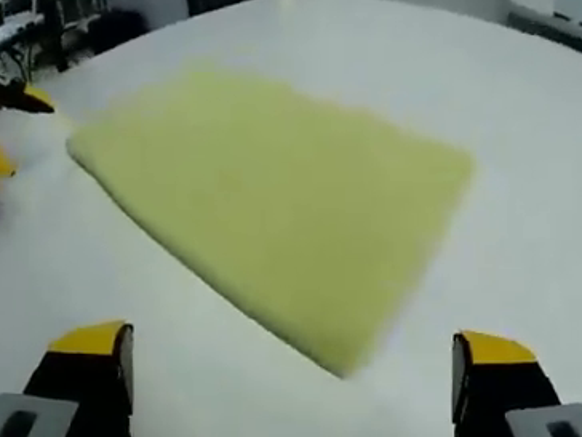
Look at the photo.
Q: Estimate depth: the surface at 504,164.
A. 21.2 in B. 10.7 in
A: B
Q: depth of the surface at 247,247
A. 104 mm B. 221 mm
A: B
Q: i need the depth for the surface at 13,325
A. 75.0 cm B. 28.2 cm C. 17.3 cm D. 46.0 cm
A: C
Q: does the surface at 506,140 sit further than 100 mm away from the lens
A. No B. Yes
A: B
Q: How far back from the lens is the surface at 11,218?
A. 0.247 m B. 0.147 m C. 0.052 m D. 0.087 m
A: A
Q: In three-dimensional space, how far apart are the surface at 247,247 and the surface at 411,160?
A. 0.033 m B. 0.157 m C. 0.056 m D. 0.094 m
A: B
